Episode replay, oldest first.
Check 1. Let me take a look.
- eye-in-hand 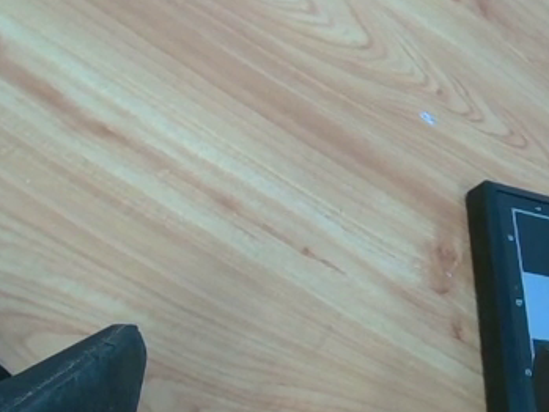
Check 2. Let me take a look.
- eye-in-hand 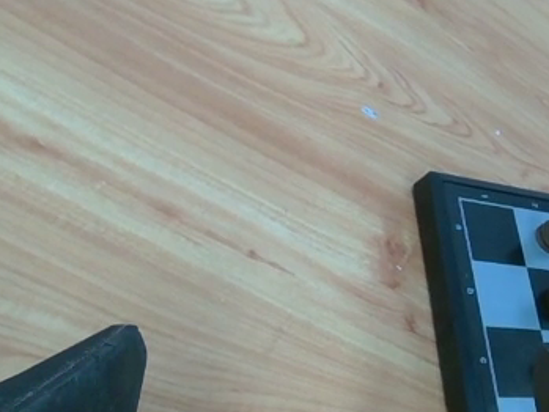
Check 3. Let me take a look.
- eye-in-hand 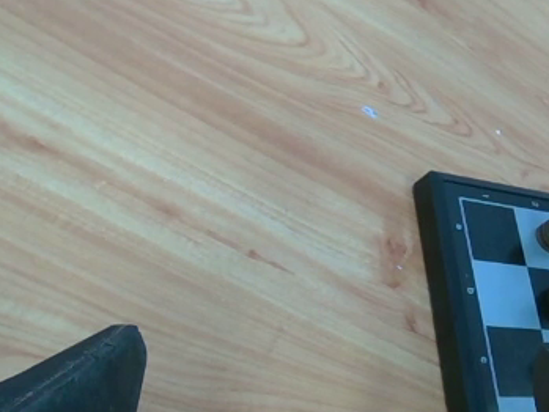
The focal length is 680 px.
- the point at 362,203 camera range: 12.4 inches
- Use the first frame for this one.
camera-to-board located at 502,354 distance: 10.9 inches
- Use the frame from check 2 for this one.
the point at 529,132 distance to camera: 15.1 inches
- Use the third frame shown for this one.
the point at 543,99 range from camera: 15.9 inches
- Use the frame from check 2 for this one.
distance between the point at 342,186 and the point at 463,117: 3.9 inches
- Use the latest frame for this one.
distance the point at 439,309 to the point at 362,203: 2.4 inches
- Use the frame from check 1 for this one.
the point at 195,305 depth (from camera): 10.0 inches
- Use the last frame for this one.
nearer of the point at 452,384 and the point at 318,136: the point at 452,384
